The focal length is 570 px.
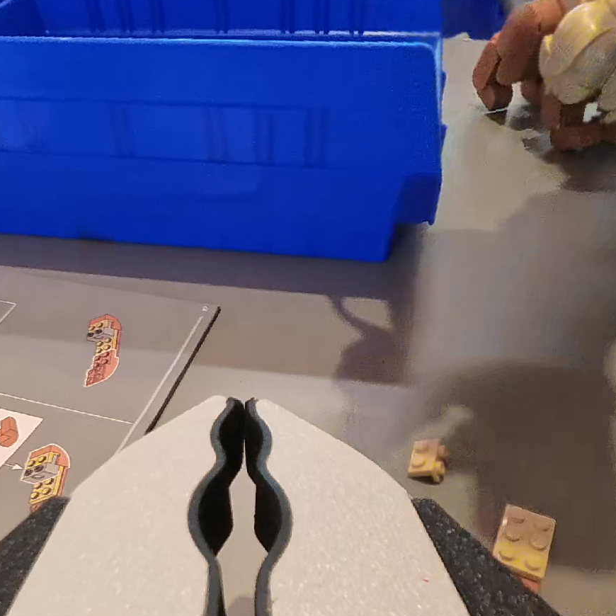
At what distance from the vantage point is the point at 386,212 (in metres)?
0.30

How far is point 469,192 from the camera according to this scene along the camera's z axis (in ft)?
1.28

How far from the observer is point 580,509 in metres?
0.20

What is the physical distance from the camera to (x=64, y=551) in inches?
2.88

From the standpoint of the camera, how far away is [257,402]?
0.12m

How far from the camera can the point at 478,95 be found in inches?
19.08
